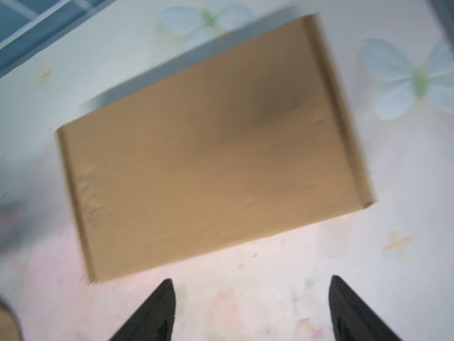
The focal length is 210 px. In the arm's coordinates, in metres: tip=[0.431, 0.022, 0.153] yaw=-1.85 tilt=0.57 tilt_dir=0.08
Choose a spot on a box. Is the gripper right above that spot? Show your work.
Box: at (210, 148)
Where the gripper would land: (269, 237)
Error right in the image ~ -0.054 m
Error up in the image ~ 0.074 m
Image right, in the arm's axes = (cos(yaw), sin(yaw)) = (cos(-1.85), sin(-1.85)) = (-0.276, -0.961)
Image up, in the arm's axes = (-sin(yaw), cos(yaw)) = (0.961, -0.276)
Move = error right * image right + error up * image up = -0.054 * (-0.276, -0.961) + 0.074 * (0.961, -0.276) = (0.086, 0.031) m
Target = tip + move = (0.431, 0.022) + (0.086, 0.031) = (0.517, 0.053) m
Length of the move = sqrt(0.086**2 + 0.031**2) = 0.091 m
Lined up (within 0.02 m)? 0.091 >= 0.02, so no
